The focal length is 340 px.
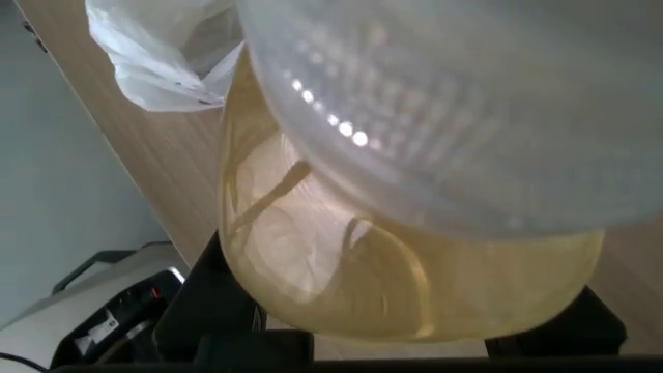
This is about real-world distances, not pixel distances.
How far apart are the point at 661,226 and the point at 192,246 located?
0.536 m

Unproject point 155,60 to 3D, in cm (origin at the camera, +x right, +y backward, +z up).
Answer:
(-17.6, -33.7, 12.5)

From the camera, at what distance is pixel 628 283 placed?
371 mm

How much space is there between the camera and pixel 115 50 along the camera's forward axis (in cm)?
35.7

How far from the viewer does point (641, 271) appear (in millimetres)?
378

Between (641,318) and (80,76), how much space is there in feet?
2.288

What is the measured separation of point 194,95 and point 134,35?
80 mm

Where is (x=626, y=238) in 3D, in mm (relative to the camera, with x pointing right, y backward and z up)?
(346, -391, -64)

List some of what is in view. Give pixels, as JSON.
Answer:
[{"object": "bottle", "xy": [414, 259]}]

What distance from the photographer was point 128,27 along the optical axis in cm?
34.1

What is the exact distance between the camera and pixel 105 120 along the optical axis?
0.388 meters

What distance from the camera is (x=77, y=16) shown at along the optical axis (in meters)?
0.448

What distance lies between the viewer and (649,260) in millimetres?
384

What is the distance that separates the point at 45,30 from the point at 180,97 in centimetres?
23.2

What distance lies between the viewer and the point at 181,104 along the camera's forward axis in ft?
1.280
